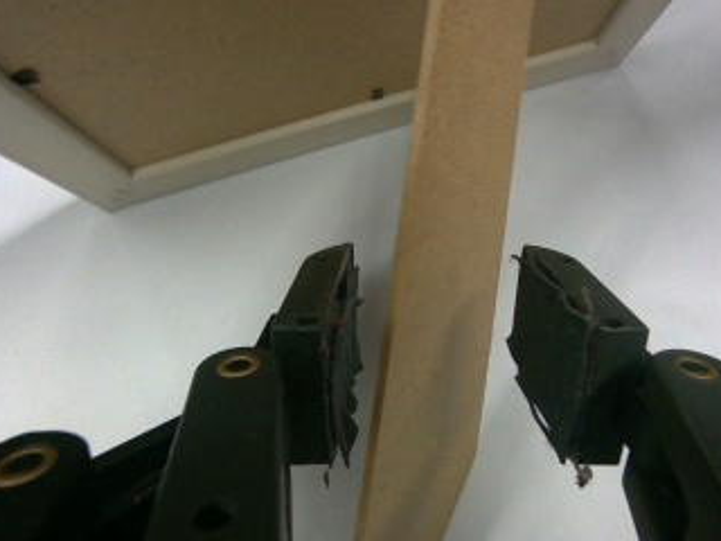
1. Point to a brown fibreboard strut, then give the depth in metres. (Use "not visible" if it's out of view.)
(456, 226), 0.095 m
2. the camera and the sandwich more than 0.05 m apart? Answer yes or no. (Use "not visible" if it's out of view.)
not visible
